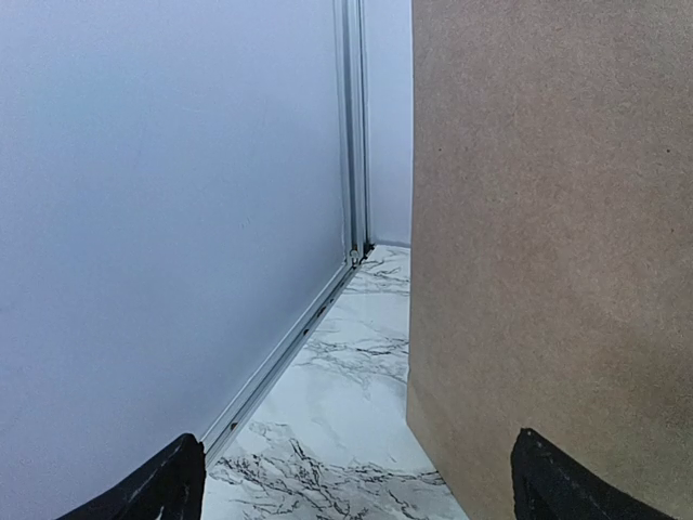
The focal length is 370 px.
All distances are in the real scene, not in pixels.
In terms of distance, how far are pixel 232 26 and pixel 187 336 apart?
24.8 cm

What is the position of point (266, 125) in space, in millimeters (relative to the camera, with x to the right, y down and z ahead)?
(-80, -131, 315)

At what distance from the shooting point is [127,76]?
0.169 metres

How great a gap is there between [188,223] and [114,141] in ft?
0.285

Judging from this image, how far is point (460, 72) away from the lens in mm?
120

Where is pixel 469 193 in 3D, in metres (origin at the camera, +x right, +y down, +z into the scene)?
(0.044, -0.028, 0.133)

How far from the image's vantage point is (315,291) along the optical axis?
0.465 metres

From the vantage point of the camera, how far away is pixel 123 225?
0.192 meters

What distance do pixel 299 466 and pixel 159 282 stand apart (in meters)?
0.158

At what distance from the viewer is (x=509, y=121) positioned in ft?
0.339

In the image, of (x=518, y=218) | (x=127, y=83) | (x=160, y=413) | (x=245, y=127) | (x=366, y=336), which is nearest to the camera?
(x=518, y=218)

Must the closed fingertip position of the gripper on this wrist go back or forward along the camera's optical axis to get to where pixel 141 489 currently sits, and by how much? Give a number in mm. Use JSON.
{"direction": "back", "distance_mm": 31}

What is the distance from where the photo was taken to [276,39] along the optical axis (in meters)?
0.296

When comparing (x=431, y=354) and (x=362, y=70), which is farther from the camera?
(x=362, y=70)

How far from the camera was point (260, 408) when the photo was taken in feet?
0.876

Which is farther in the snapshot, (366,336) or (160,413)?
(366,336)

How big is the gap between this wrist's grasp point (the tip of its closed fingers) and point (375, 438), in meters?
0.165

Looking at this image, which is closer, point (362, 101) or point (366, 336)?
point (366, 336)

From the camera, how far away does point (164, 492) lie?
0.228ft

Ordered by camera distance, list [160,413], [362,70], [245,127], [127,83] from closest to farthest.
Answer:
[127,83], [160,413], [245,127], [362,70]

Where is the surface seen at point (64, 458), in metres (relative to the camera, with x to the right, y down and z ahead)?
(-0.175, 0.116, 0.152)

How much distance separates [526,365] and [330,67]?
1.355ft

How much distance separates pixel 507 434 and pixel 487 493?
0.167ft

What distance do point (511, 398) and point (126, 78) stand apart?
25.7 cm

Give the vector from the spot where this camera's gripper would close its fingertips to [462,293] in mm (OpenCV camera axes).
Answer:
(46, -42, 58)

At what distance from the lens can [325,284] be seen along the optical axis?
19.19 inches

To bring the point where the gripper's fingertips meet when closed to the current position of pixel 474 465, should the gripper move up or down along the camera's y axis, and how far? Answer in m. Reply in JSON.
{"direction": "down", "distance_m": 0.049}
